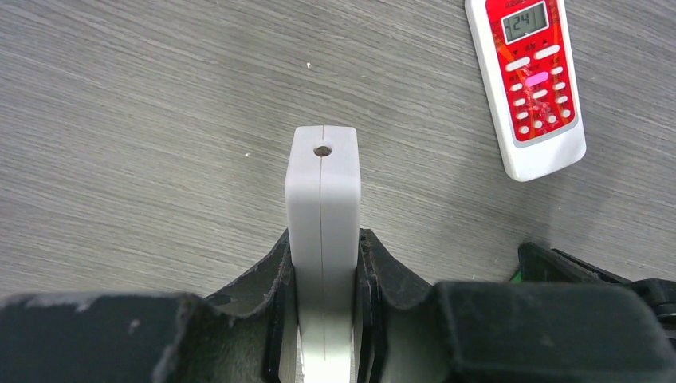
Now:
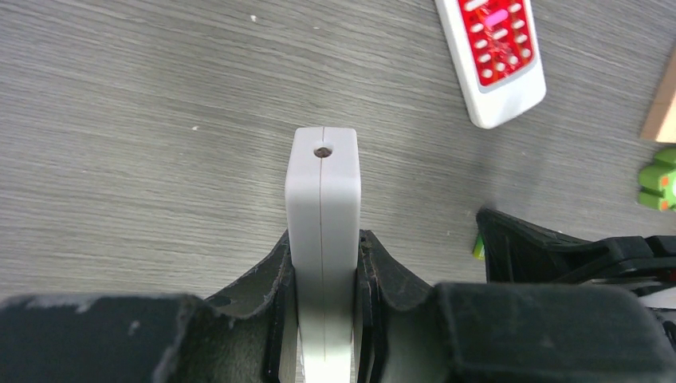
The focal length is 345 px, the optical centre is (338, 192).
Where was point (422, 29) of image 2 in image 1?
[462, 82]
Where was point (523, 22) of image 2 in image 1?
[564, 84]
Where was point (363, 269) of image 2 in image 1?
on the gripper
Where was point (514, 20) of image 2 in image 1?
[556, 82]
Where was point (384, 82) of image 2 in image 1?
[422, 129]
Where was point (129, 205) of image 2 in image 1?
[184, 214]
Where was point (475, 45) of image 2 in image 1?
[513, 103]
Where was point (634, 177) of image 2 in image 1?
out of view
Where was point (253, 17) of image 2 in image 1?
[308, 64]
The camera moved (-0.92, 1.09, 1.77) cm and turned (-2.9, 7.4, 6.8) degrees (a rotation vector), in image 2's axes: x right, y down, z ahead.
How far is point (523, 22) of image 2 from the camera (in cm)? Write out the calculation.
Match in image 1: (564, 84)
Lens distortion: small
With the camera's turn undone = (564, 84) rotated by (2.9, -7.4, -6.8) degrees = (494, 50)
Parallax in x = 494 - 523 = -29 px
Pixels from centre = 494 - 338 = 156 px
Depth = (focal length * move right - pixels from centre * move ahead) / parallax = (345 * (-0.92) - 156 * 1.77) / (-29) = (-317.4 - 276.12) / (-29) = -593.52 / (-29) = 20.5 cm
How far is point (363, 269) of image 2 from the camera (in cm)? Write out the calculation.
Match in image 1: it moves with the camera, so can't triangulate
Depth by eye: about 10.1 cm
